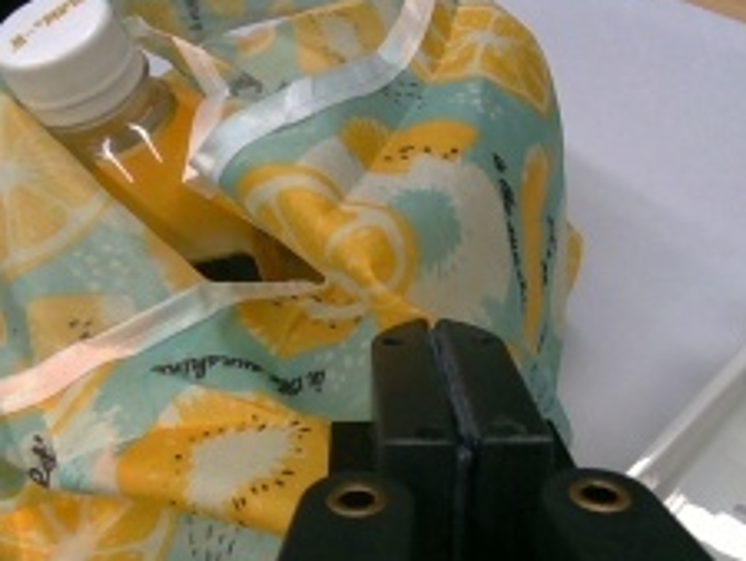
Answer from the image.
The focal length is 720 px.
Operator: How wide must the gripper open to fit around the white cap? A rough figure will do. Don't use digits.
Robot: Twenty-eight millimetres.
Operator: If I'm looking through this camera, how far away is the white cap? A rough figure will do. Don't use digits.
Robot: One hundred fifty-seven millimetres.
